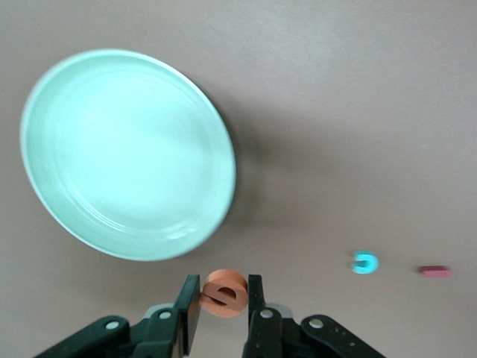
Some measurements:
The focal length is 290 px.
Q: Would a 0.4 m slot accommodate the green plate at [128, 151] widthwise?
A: Yep.
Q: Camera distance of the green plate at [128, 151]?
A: Roughly 11.0 in.
